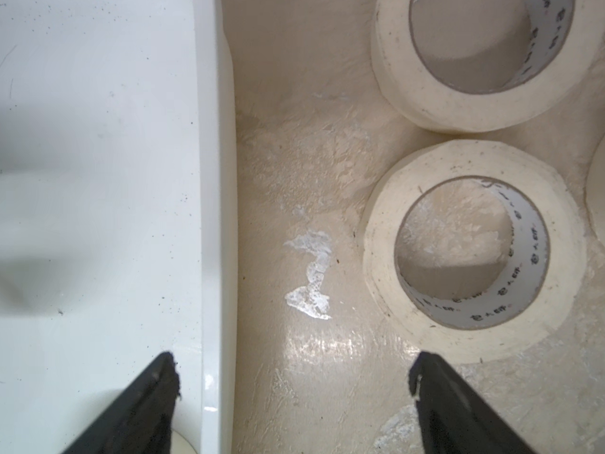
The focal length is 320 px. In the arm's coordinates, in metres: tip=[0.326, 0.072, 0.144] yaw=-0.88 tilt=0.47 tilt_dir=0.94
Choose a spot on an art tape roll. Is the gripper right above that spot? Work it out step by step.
Art tape roll: pixel (486, 327)
Spot straight below the gripper: (323, 267)
Gap right in the picture ≈ 0.093 m
Gap up in the picture ≈ -0.020 m
Picture right, in the arm's axes = (cos(yaw), sin(yaw)) = (cos(-0.88), sin(-0.88)) = (0.637, -0.771)
Picture up, in the arm's axes = (-sin(yaw), cos(yaw)) = (0.771, 0.637)
Move = gap right × picture right + gap up × picture up = 0.093 × (0.637, -0.771) + (-0.020) × (0.771, 0.637) = (0.044, -0.084) m
Target = tip + move = (0.326, 0.072) + (0.044, -0.084) = (0.370, -0.012) m
Distance to move = √(0.044² + (-0.084)²) = 0.095 m
Lined up (within 0.02 m)? 0.095 ≥ 0.02, so no
